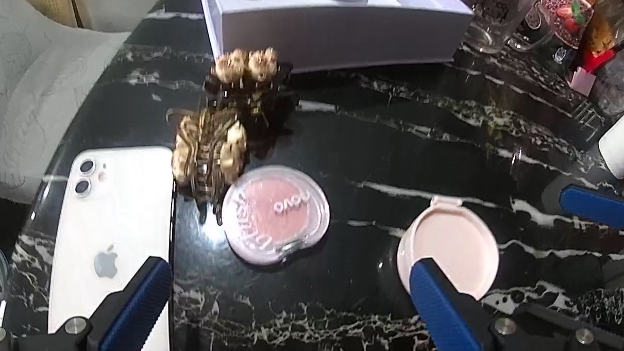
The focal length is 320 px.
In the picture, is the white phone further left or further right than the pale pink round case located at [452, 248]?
Left
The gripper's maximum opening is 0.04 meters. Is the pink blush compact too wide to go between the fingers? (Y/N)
Y
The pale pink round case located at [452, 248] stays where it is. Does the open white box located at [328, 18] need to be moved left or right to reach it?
Right
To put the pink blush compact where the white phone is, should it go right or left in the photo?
Left
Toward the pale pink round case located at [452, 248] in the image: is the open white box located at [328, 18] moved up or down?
Down
